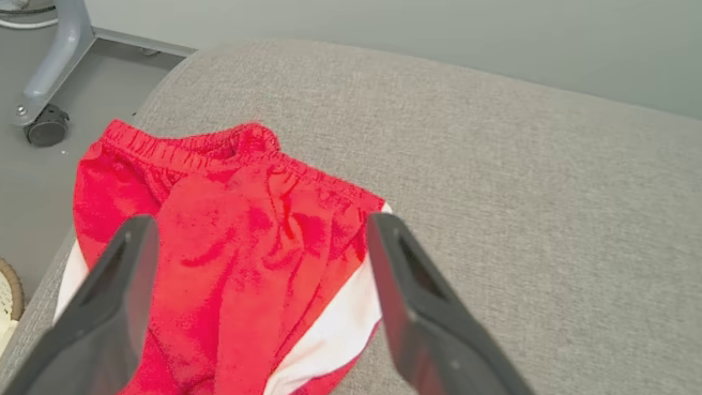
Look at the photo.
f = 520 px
1. What's the depth to the red cloth seen at column 234, row 295?
Options: 4.6 in | 8.5 in
8.5 in
2. From where this photo was taken, how far away is the spot at pixel column 599, row 193?
Options: 13.4 in | 63.4 in | 22.5 in | 37.8 in
13.4 in
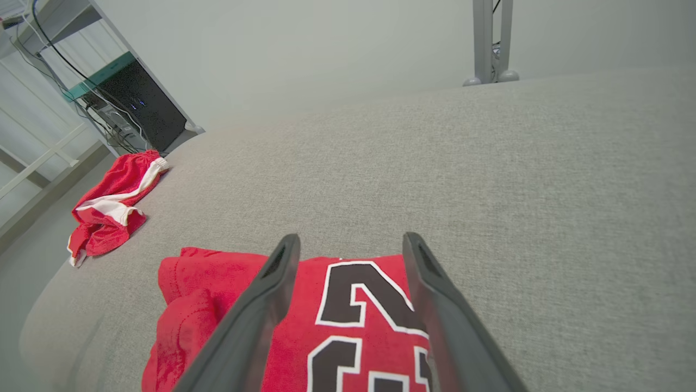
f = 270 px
3. What's the depth to the spot at pixel column 562, row 270?
Options: 3.8 in | 6.2 in | 10.2 in
6.2 in
4. From where this photo was taken, how far away is the number seen at column 359, row 294?
Options: 6.3 in | 15.1 in | 9.7 in | 23.5 in
6.3 in
